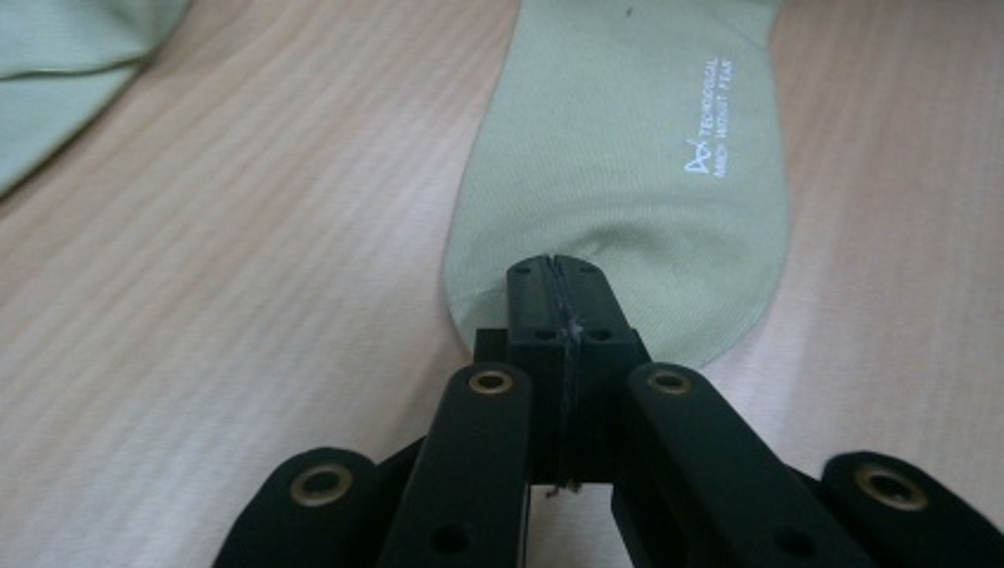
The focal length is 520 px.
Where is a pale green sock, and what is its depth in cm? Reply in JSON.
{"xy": [626, 171], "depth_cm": 13.1}
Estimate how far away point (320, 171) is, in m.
0.127
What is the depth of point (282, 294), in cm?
11.3
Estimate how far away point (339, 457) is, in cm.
6.1
